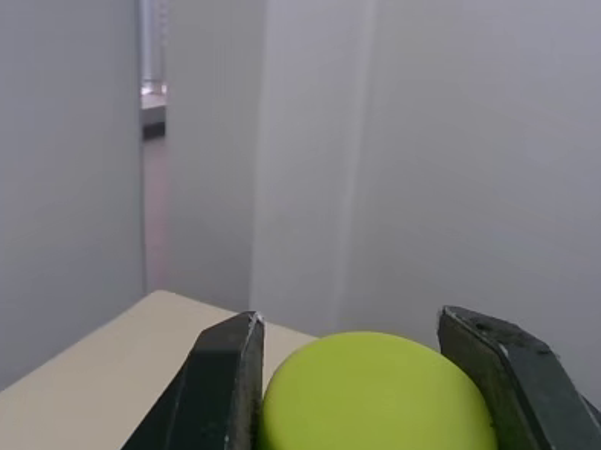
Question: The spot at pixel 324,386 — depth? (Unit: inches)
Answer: ~3.1 inches

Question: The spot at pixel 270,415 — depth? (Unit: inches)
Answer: ~3.0 inches

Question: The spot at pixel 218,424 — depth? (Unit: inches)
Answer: ~2.5 inches

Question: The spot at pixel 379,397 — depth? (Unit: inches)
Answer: ~3.1 inches

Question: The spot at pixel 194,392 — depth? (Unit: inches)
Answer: ~2.7 inches

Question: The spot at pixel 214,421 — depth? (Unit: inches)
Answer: ~2.5 inches

